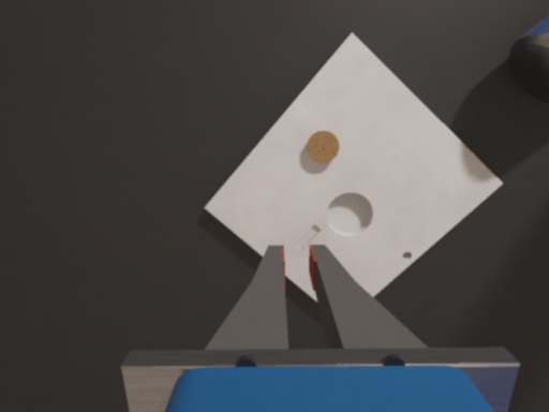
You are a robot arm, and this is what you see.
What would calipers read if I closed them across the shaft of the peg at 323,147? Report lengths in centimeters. 2.8
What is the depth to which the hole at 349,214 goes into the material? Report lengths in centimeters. 1.1
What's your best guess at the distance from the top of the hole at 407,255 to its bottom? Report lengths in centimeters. 0.8
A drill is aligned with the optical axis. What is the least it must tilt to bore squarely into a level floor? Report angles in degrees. 16
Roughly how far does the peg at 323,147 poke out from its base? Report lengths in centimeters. 0.7
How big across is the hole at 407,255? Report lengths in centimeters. 0.9
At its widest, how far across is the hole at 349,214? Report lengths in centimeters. 4.4
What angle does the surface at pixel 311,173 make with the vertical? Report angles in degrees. 90
